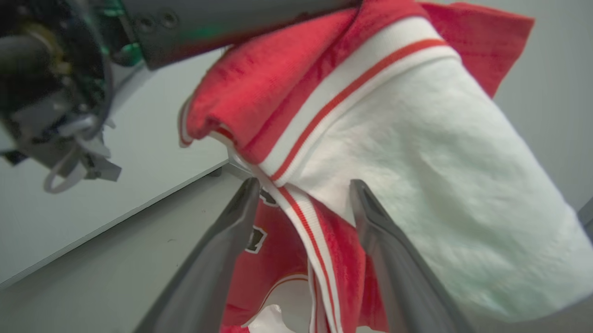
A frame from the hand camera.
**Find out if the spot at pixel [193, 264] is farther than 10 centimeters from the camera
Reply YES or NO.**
NO

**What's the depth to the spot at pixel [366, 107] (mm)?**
around 98 millimeters

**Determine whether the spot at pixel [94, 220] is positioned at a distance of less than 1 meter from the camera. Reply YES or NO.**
YES

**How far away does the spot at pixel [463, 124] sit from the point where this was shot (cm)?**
around 8.4 centimeters

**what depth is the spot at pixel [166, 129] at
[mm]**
around 596 millimeters

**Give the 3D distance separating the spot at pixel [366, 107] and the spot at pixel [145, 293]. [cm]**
around 63.9 centimeters

